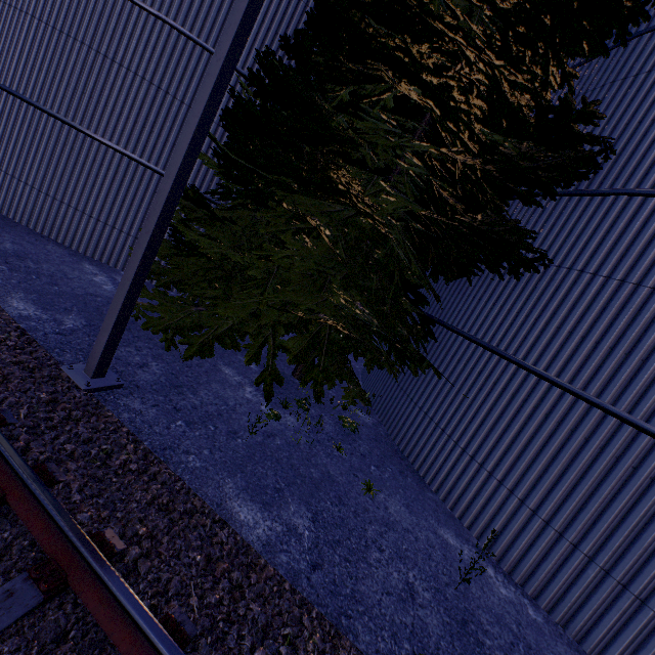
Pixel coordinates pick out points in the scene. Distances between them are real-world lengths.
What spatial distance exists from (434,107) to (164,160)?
22.2 feet

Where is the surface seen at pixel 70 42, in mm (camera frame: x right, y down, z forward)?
(-5980, -6623, 7609)

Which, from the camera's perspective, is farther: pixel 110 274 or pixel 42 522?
pixel 110 274

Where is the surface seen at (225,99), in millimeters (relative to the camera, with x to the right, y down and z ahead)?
(-2565, -5736, 8250)

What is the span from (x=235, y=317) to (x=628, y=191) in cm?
681

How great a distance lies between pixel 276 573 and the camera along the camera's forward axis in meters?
2.97

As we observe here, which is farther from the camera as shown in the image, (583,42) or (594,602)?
(583,42)

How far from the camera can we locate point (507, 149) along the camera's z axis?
4.28 meters

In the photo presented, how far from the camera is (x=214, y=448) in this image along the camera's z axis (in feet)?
13.7

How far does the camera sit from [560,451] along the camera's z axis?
4.77 meters

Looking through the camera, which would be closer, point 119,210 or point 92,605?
point 92,605

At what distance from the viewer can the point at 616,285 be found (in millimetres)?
4867

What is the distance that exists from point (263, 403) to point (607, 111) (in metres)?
8.15

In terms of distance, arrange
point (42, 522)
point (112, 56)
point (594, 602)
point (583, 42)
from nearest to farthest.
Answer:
1. point (42, 522)
2. point (594, 602)
3. point (583, 42)
4. point (112, 56)

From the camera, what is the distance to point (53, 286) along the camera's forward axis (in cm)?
608

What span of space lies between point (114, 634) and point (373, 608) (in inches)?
91.1

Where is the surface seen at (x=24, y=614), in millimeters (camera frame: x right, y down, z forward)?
(-1705, 1613, 1840)

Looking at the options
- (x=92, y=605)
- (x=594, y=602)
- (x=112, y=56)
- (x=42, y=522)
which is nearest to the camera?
(x=92, y=605)

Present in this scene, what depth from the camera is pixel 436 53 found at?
6.74 metres

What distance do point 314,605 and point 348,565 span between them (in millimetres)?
688

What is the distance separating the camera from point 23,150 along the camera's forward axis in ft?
26.4

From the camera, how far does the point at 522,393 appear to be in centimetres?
539

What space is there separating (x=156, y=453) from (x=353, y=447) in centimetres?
351
